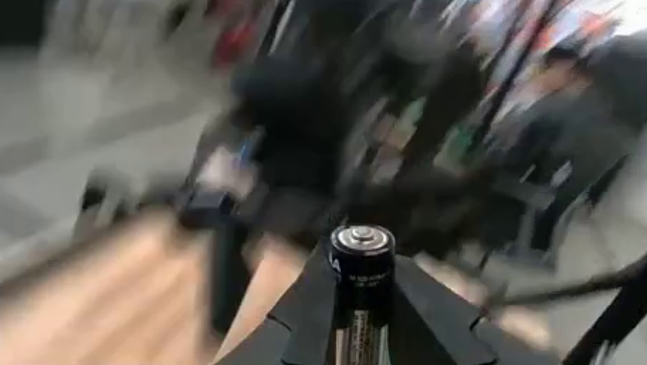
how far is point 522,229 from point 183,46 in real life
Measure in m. 3.925 meters
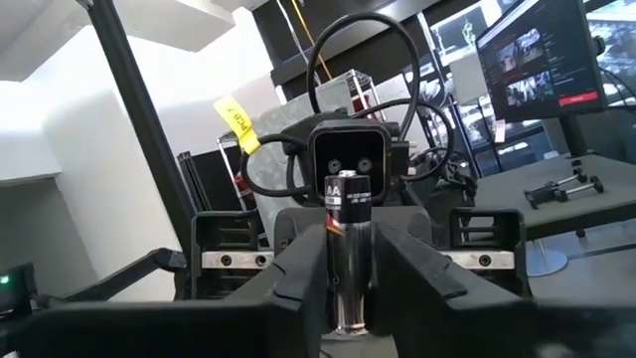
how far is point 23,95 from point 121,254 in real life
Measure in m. 1.789 meters
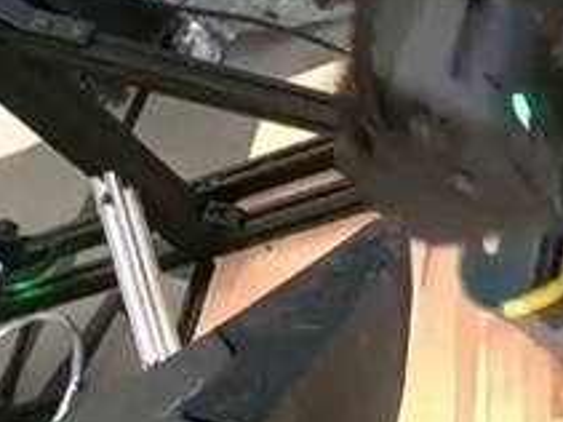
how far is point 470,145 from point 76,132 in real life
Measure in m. 0.419 meters
